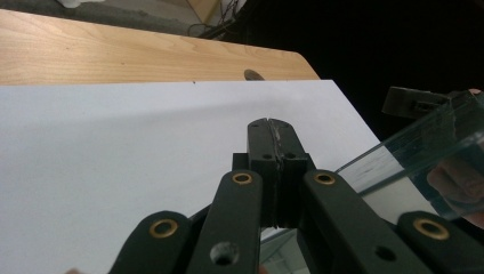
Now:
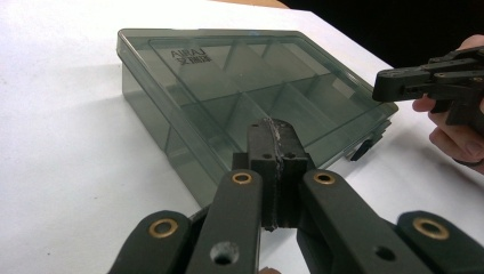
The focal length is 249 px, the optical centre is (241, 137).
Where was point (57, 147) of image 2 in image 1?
out of view
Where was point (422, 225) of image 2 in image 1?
on the gripper
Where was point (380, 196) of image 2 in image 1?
out of view
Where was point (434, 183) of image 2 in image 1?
out of view
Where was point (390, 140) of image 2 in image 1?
out of view
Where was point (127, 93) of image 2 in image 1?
out of view
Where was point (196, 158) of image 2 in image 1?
out of view
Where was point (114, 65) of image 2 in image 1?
hidden
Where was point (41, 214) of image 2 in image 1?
out of view
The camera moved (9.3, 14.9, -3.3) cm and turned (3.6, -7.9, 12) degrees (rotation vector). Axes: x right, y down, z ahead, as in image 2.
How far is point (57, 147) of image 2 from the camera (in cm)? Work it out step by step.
Same point in image 1: out of view, so can't triangulate
Estimated depth ≈ 13.4 cm
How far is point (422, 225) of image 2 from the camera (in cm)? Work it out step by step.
Same point in image 1: it moves with the camera, so can't triangulate
Estimated depth ≈ 5.7 cm
